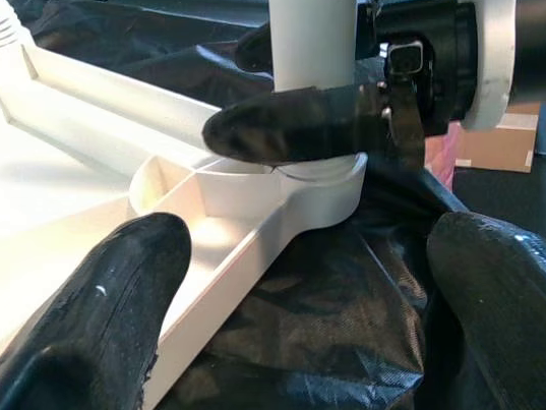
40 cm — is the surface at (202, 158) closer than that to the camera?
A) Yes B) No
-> A)
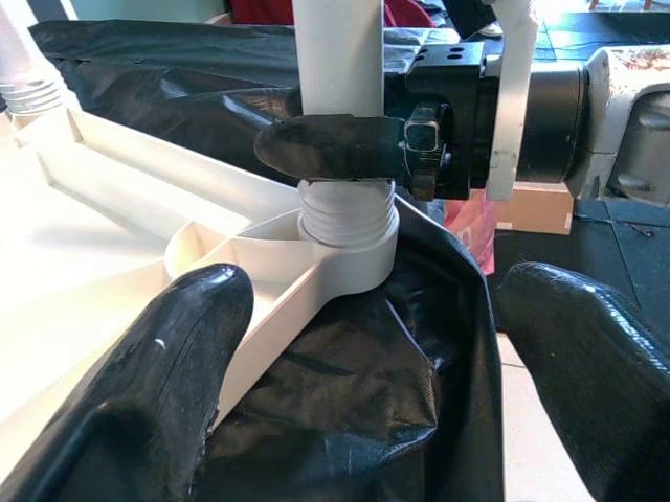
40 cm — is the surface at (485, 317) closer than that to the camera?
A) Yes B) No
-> A)
